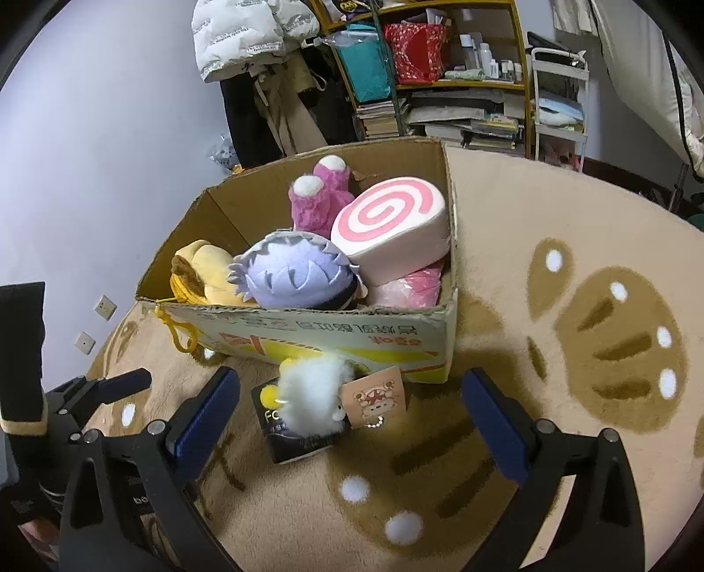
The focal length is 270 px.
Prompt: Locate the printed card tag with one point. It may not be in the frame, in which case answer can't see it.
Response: <374, 396>

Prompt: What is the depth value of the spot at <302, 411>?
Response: 147 millimeters, roughly.

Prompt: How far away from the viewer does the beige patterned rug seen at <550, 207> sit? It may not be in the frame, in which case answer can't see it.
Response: About 239 millimeters from the camera.

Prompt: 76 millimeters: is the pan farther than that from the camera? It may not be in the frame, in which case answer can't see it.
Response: can't see it

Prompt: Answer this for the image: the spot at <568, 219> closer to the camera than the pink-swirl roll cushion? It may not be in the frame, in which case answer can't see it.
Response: No.

